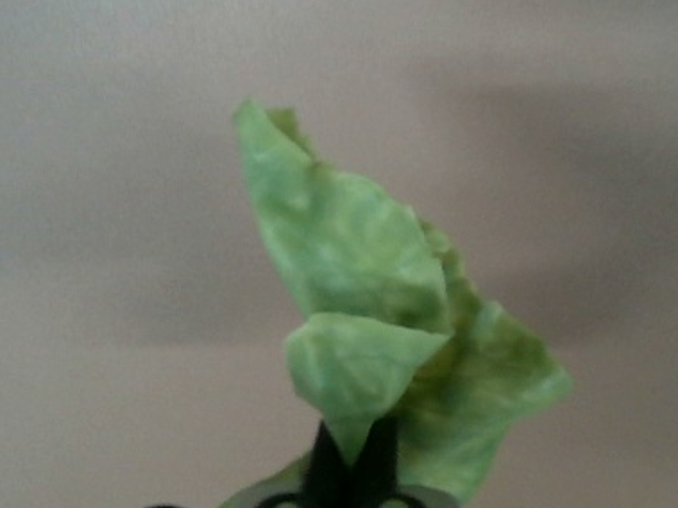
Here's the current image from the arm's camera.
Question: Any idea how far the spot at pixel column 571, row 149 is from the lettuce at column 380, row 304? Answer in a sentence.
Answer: The spot at pixel column 571, row 149 and the lettuce at column 380, row 304 sit about 7.2 inches from each other.

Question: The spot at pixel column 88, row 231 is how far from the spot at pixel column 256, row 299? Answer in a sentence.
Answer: Measured in 3D, the distance from the spot at pixel column 256, row 299 to the spot at pixel column 88, row 231 is 3.4 inches.

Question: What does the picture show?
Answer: A crumpled, leafy green piece that looks like lettuce is held between dark gripper fingers in front of a plain, blurry beige-grey surface.

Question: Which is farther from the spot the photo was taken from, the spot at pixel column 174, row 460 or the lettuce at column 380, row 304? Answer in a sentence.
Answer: Given the spot at pixel column 174, row 460 and the lettuce at column 380, row 304, the farther one from the lens is the spot at pixel column 174, row 460.

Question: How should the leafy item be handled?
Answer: Grip it gently, since it looks thin and could tear or crush easily.

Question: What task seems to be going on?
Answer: Picking up or moving a leafy green.

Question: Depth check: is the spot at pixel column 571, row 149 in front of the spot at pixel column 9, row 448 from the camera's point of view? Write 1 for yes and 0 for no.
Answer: 1

